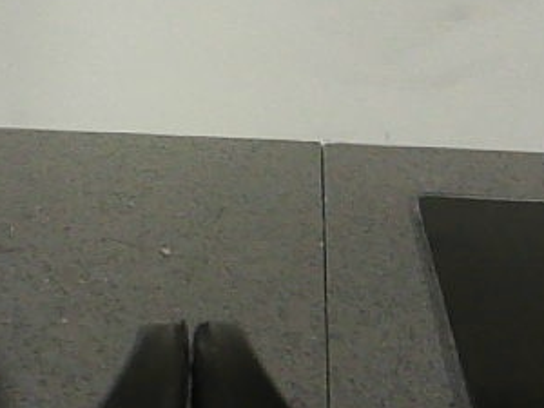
Question: how far behind the spot at pixel (466, 349), depth-wise, is the spot at pixel (514, 187) (cm)? Answer in JSON.
Answer: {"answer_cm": 18.0}

Question: How far away does the spot at pixel (225, 354) sit from the point where this was shot (cm)? Answer in JSON.
Answer: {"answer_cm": 10.7}

Question: Looking at this photo, is the spot at pixel (399, 213) farther from the camera than the spot at pixel (499, 80)? Answer in JSON.
Answer: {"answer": false}

Question: Estimate the distance between the camera and the spot at pixel (301, 214). I need it in cm. Answer in JSON.
Answer: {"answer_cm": 55.1}

Question: In this picture, how far from the camera is the spot at pixel (165, 160) (cm)? Answer in JSON.
Answer: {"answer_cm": 61.9}

Question: Length of the straight line joining the spot at pixel (466, 349) and the spot at pixel (301, 214) (cm)? Answer in JSON.
Answer: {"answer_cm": 15.8}

Question: The spot at pixel (399, 213) and the spot at pixel (225, 354): distance (cm)? Answer in JSON.
Answer: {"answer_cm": 45.6}

